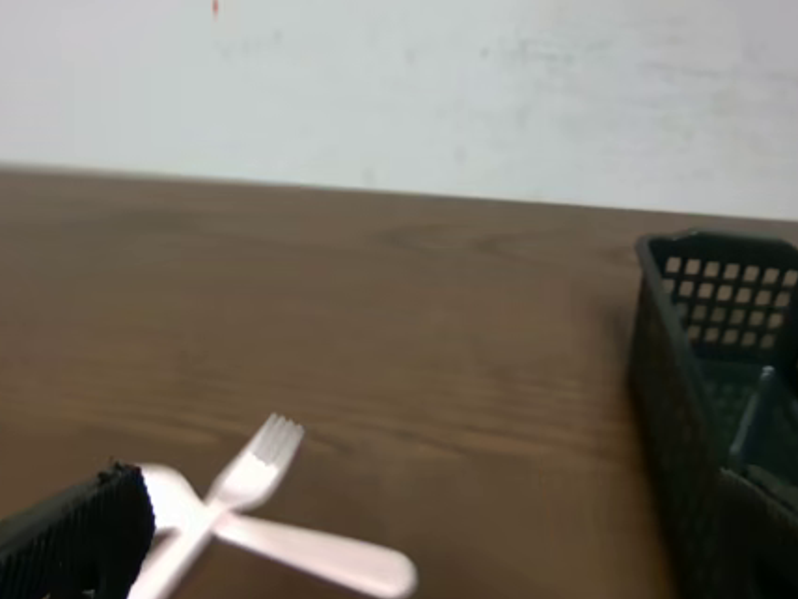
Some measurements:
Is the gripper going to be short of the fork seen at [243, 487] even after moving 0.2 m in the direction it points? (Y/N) N
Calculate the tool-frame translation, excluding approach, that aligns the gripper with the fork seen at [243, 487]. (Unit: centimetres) In the gripper frame, pointing the fingers straight at the fork seen at [243, 487] calls for a shift of 8.8 cm to the left and 14.8 cm down.
